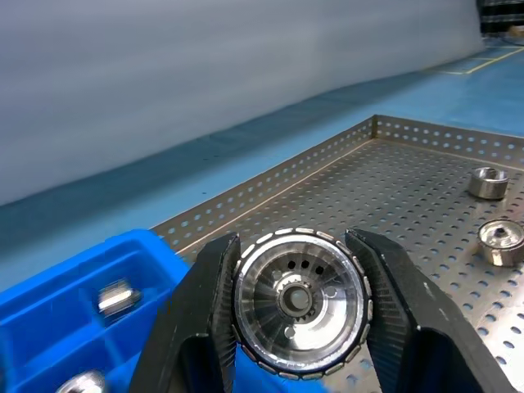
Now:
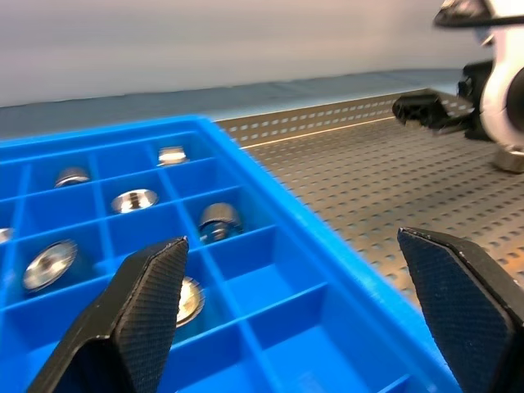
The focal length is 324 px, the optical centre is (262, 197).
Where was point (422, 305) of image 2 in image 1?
on the gripper
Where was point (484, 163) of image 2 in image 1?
[459, 193]
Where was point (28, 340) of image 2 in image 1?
out of view
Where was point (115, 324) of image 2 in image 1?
on the gripper
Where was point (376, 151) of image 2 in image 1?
[347, 205]
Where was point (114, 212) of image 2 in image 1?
out of view
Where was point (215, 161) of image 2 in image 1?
hidden
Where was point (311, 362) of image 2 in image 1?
out of view
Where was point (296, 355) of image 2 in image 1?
out of view
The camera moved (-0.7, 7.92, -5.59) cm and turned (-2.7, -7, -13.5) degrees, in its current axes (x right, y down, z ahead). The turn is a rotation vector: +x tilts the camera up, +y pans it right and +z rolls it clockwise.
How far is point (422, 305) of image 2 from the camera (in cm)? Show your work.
Match in image 1: it moves with the camera, so can't triangulate
Depth by eye ≈ 9.1 cm
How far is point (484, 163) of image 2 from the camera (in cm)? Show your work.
Match in image 1: (459, 193)
Lens distortion: small
With the camera's turn undone = (459, 193) rotated by (2.7, 7, 13.5) degrees = (514, 232)
Disparity in y = 232 − 163 = 69 px
Pixels from centre = 232 − 197 = 35 px
Depth = (focal length × move down − pixels from centre × move ahead) / disparity = (324 × 7.92 − 35 × (-5.59)) / 69 = (2566.08 − (-195.65)) / 69 = 2761.73 / 69 = 40.0 cm
